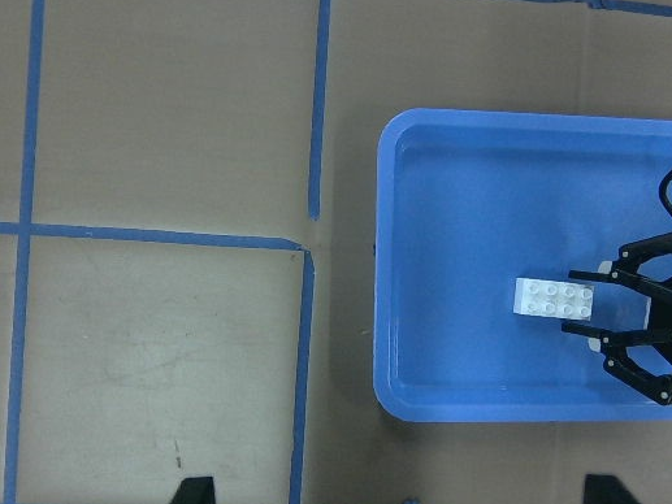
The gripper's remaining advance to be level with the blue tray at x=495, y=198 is 39.9 cm.
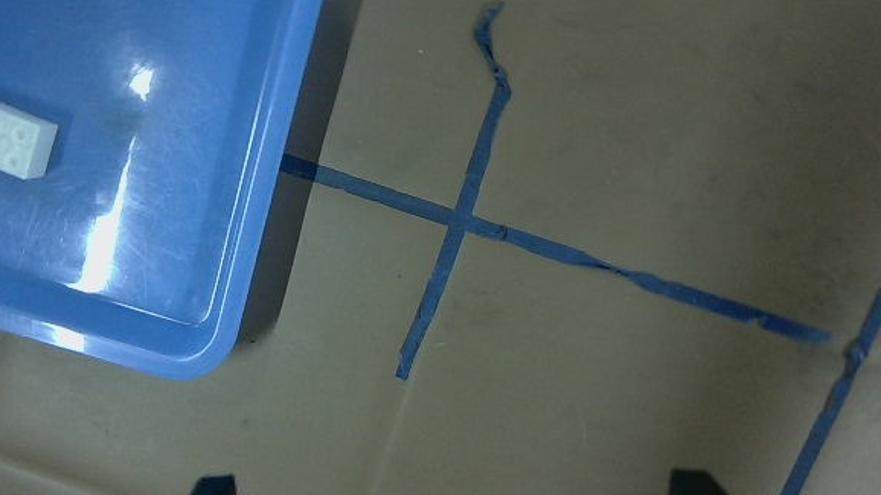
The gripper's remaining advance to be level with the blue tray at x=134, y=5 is 25.4 cm.
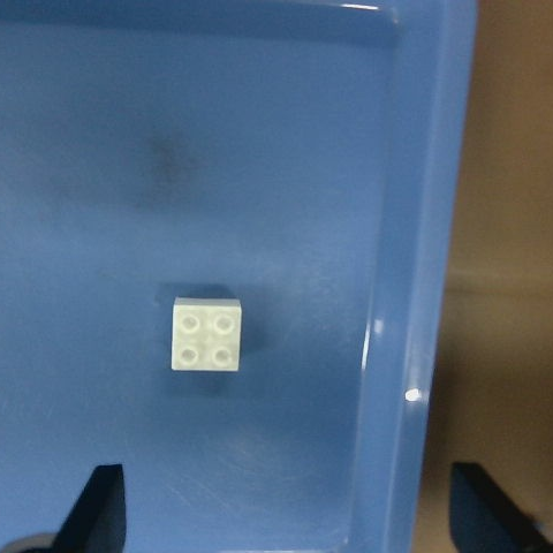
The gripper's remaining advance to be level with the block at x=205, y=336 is 9.5 cm.
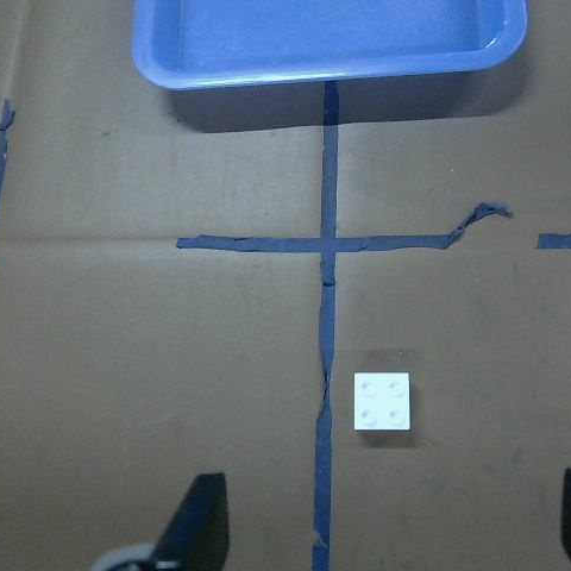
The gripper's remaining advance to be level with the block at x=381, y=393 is 15.6 cm.
